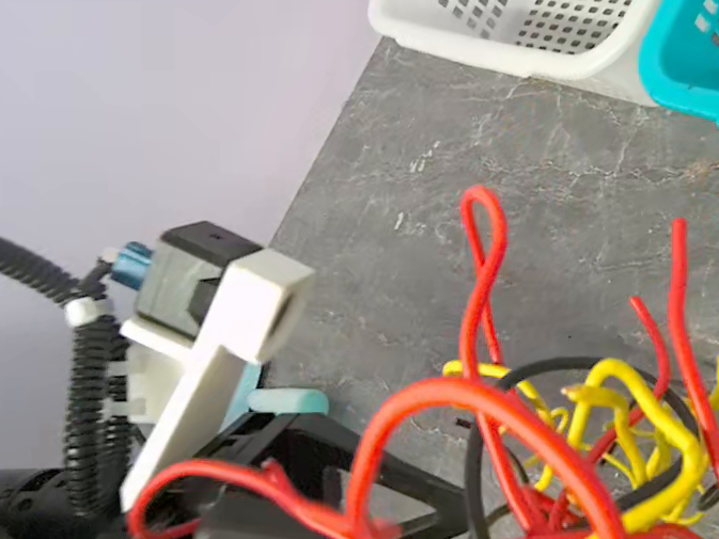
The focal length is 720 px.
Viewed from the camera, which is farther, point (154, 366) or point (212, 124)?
point (212, 124)

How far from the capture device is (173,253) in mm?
270

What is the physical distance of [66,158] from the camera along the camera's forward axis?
724 mm

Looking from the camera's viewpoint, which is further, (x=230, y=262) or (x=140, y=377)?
(x=140, y=377)

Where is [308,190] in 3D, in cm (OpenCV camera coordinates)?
(-3.9, -7.3, 74.1)

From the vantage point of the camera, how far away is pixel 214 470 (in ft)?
0.892

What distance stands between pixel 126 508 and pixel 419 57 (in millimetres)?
496

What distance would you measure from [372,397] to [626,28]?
0.324m

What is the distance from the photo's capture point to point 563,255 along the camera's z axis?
468mm

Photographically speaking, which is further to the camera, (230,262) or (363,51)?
(363,51)

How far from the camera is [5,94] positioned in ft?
2.266

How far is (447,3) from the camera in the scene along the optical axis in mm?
568

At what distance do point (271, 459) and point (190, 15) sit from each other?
1.713 feet

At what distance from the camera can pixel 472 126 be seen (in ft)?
1.928

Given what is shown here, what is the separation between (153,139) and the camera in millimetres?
747

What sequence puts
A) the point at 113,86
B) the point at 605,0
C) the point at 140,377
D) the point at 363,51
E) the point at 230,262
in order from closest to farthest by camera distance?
the point at 230,262 → the point at 140,377 → the point at 605,0 → the point at 113,86 → the point at 363,51

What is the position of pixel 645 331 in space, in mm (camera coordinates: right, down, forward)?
(168, 35, 400)

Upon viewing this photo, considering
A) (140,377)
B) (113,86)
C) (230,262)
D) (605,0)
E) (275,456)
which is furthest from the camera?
(113,86)

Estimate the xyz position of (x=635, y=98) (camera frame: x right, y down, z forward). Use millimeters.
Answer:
(174, -104, 431)

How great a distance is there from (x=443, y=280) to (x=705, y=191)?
0.215m

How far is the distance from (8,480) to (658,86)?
308 mm

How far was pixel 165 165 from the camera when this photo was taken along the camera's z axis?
759 mm

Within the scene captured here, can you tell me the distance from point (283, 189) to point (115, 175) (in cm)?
15.2
